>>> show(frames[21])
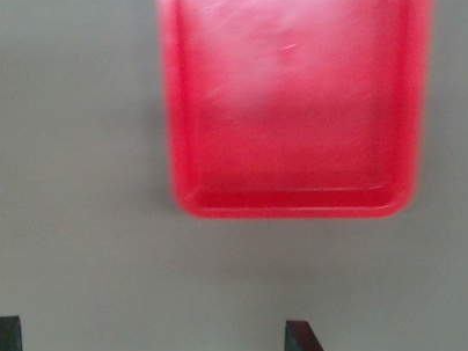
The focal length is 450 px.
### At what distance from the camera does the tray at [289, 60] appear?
49.1 cm.

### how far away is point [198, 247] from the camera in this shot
56.9 cm.

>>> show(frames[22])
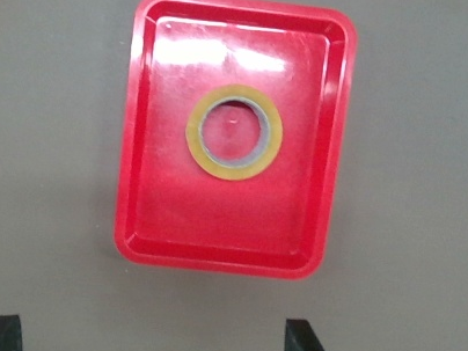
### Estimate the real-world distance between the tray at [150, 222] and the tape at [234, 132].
15.9 cm.

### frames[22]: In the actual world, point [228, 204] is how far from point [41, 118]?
26.2 cm.

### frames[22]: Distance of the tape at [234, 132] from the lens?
57.1 cm.

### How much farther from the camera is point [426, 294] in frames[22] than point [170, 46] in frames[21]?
17.1 cm.

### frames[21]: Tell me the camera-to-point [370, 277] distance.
57.1 cm.

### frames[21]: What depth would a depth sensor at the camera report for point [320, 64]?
49.1 cm.

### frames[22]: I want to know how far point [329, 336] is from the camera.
62.6 cm.

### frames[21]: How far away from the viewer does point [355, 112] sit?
50.6 cm.

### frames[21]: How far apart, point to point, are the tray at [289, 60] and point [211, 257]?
25.8 cm.

